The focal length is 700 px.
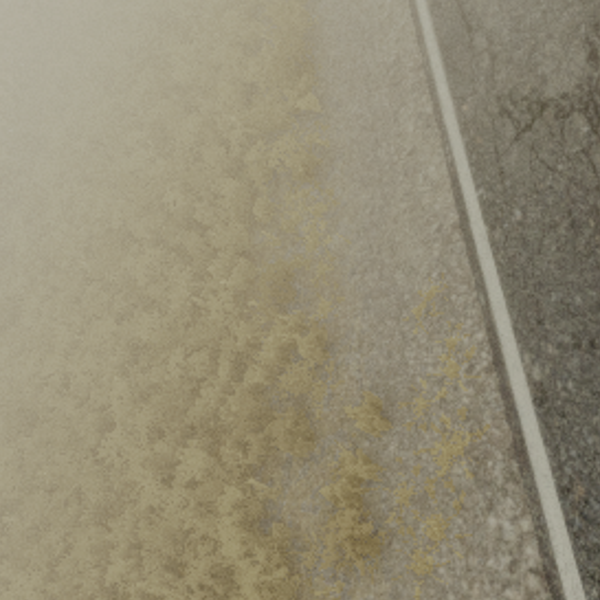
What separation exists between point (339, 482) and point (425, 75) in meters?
5.25

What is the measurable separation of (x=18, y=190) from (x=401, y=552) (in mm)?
15340

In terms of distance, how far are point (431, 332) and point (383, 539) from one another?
2.05 meters

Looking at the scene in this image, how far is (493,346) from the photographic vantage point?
23.1 ft

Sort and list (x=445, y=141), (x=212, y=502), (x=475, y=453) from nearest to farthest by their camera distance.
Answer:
(x=475, y=453) < (x=445, y=141) < (x=212, y=502)

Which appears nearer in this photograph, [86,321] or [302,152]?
[302,152]

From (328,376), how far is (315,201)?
268cm

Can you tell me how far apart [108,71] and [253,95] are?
299 inches

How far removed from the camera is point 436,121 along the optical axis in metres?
8.71

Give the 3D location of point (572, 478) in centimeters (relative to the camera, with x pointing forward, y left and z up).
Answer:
(599, -227, -141)

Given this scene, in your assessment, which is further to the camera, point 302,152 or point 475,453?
point 302,152

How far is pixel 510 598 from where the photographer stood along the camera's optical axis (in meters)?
6.26

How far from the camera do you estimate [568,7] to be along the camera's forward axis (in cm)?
743

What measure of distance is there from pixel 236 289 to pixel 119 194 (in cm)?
519

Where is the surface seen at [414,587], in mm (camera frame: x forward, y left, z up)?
(6995, -1091, -2528)

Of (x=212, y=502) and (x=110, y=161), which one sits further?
(x=110, y=161)

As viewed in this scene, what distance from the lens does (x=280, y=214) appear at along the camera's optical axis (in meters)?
10.5

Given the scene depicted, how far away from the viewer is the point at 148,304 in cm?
1256

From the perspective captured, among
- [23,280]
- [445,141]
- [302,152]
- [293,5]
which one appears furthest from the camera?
[23,280]

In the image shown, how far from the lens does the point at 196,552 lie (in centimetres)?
925

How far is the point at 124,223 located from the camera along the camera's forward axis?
14.4 metres

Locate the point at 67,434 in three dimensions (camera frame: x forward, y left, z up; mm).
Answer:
(12105, 3573, -1932)

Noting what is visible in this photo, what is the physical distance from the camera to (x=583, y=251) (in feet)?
21.1
